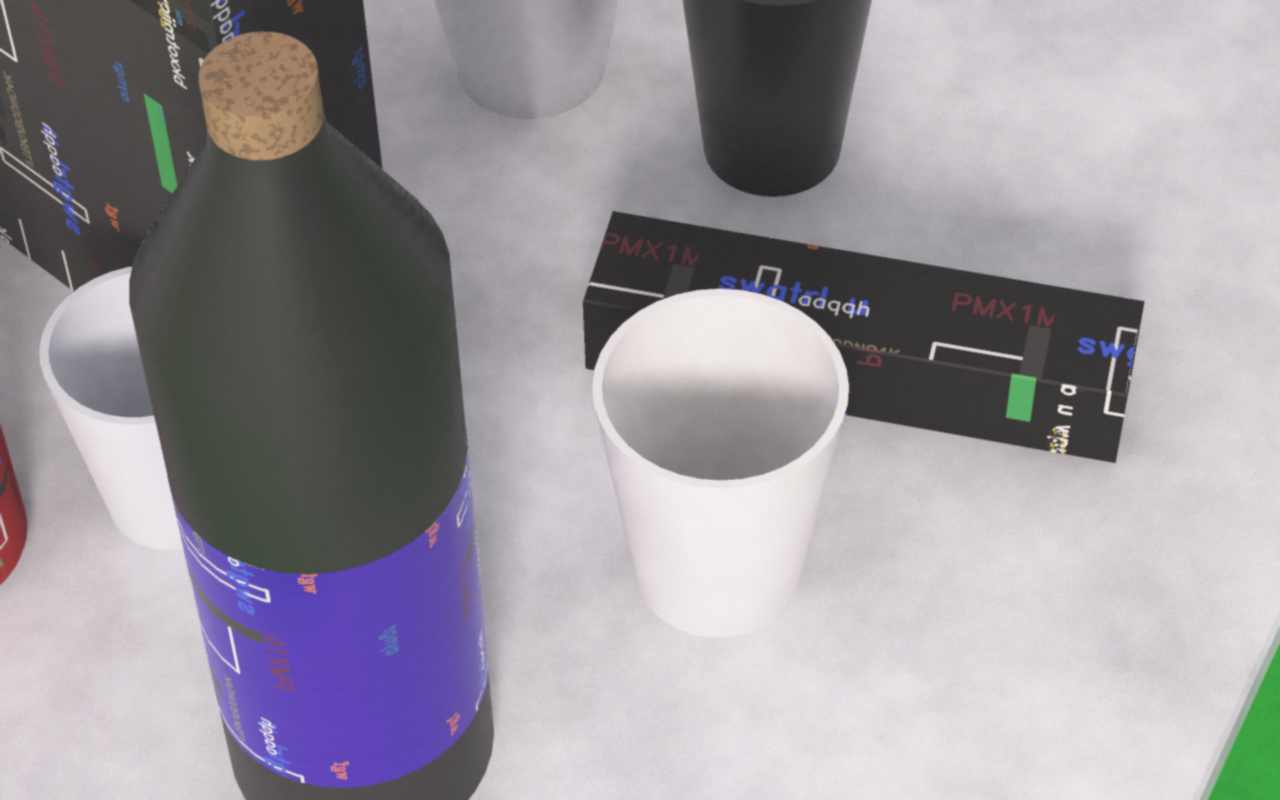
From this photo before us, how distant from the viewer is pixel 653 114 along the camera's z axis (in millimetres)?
1185

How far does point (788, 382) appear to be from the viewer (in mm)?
1008

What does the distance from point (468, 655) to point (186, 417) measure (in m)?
0.157

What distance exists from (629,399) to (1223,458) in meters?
0.224

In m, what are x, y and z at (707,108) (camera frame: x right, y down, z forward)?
(0.025, -0.109, 1.133)

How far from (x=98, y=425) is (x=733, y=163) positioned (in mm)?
282

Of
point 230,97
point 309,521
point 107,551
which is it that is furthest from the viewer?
point 107,551

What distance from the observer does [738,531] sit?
96.8 cm

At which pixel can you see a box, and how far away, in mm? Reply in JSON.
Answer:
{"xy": [903, 331], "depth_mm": 1063}

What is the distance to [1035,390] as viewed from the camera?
105.3cm

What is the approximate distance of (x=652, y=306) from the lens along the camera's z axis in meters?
0.991

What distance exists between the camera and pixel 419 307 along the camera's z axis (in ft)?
2.656

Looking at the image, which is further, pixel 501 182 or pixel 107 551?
pixel 501 182

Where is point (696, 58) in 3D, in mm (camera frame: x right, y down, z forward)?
(21, -126, 1116)

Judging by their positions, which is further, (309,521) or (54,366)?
(54,366)

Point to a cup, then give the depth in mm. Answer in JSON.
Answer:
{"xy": [720, 422], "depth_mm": 1034}

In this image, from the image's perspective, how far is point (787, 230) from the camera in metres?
1.146

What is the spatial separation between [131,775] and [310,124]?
313 millimetres

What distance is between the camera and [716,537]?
971 millimetres
